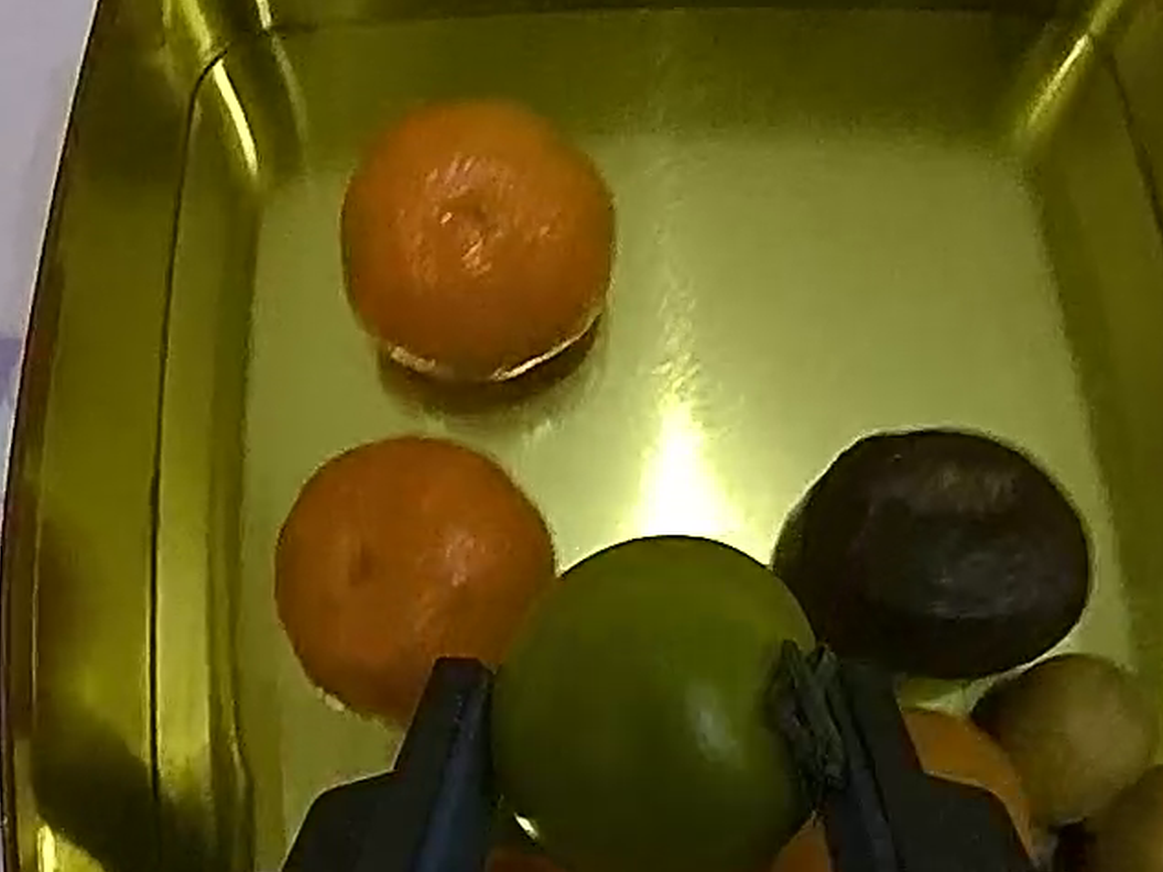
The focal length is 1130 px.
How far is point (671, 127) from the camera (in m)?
0.191
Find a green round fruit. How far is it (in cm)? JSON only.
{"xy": [641, 757], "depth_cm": 9.8}
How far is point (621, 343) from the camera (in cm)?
17.7
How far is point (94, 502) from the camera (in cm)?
13.5
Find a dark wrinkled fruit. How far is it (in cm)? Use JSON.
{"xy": [936, 550], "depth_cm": 14.3}
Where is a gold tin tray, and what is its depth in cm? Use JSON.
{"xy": [936, 119], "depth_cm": 19.5}
